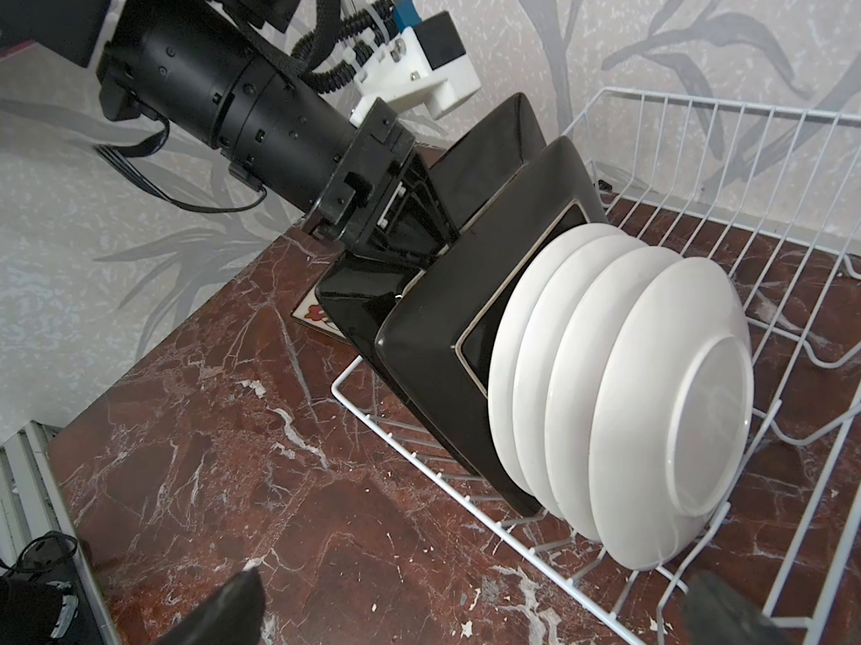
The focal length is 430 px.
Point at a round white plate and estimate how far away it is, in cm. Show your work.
Location: (603, 308)
Endpoints: (559, 507), (635, 249)
Apparent size = √((635 − 559)² + (507 − 249)²) = 269 px
Physical size ≈ 15.9 cm
Depth = focal length × physical size ÷ apparent size = 430 × 15.9 ÷ 269 = 25.4 cm
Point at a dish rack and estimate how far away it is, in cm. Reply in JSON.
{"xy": [822, 201], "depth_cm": 45.5}
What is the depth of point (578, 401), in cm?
24.1
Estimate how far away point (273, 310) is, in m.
0.61
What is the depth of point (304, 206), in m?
0.24
